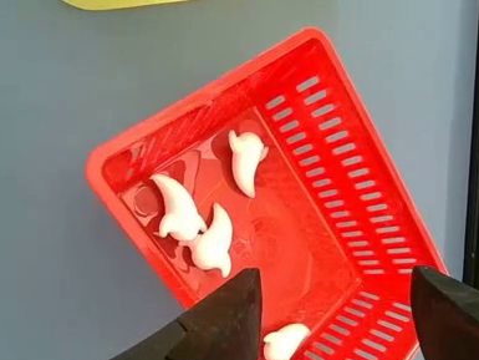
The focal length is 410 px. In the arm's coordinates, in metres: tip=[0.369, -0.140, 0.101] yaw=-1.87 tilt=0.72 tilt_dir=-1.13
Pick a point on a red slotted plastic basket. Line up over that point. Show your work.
Red slotted plastic basket: pixel (330, 234)
Spot straight below the gripper: (201, 281)
Offset right in the picture ≈ 0.078 m
Offset up in the picture ≈ 0.026 m
Picture right, in the arm's axes = (cos(yaw), sin(yaw)) = (cos(-1.87), sin(-1.87)) = (-0.295, -0.956)
Picture up, in the arm's axes = (-sin(yaw), cos(yaw)) = (0.956, -0.295)
Move = offset right × picture right + offset up × picture up = 0.078 × (-0.295, -0.956) + 0.026 × (0.956, -0.295) = (0.002, -0.082) m
New position = tip + move = (0.369, -0.140) + (0.002, -0.082) = (0.371, -0.222) m
Length of the move = √(0.002² + (-0.082)²) = 0.082 m
Lined up already (within 0.02 m)? 0.082 ≥ 0.02, so no
